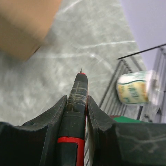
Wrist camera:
- real distance the black cutter located at (x=77, y=91) to the spot at pixel (x=79, y=21): 0.307 m
- the spot at pixel (x=96, y=58) depth estimate: 0.408 m
- larger camera distance the spot at pixel (x=129, y=69) or the black cutter located at (x=77, y=91): the spot at pixel (x=129, y=69)
- the spot at pixel (x=102, y=105) depth value: 0.390 m
- the spot at pixel (x=28, y=80) compared to the spot at pixel (x=73, y=66), nearer: the spot at pixel (x=28, y=80)
